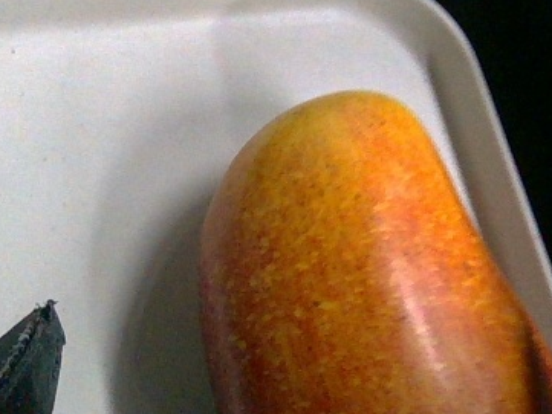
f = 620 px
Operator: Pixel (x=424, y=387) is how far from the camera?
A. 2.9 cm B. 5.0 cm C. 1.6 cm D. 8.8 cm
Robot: D.
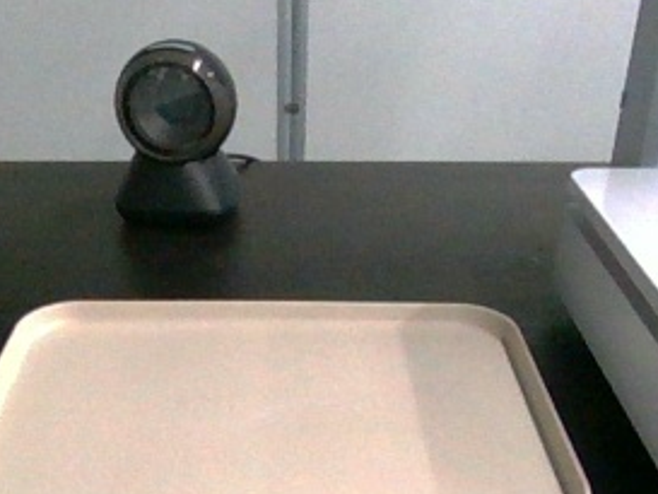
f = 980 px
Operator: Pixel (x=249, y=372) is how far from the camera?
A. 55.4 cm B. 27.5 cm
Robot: A.
